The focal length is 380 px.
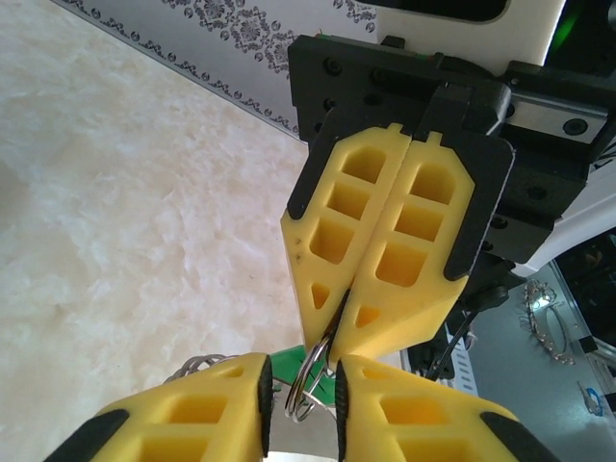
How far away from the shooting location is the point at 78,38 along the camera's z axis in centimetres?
46.5

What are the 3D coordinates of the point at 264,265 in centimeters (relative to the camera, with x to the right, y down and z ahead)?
(-4.2, 3.5, 42.4)

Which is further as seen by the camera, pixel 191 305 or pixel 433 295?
pixel 191 305

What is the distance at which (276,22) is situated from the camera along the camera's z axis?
56.4 cm

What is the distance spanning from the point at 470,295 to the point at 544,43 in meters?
0.39

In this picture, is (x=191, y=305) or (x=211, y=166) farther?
(x=211, y=166)

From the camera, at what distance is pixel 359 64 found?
11.8 centimetres

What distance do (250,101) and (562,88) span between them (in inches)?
23.83

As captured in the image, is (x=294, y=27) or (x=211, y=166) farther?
(x=294, y=27)

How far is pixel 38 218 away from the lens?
318 mm

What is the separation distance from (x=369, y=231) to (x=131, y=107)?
1.441 feet

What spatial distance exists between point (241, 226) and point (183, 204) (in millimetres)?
69

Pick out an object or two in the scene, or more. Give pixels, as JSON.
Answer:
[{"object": "keyring", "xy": [296, 397]}]

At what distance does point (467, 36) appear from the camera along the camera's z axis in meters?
0.11

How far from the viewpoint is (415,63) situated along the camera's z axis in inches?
4.53

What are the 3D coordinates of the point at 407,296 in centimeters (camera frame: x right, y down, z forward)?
(2.6, 1.5, 9.2)

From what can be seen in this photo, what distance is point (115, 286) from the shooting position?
321 millimetres

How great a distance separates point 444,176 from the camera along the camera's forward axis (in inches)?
3.94
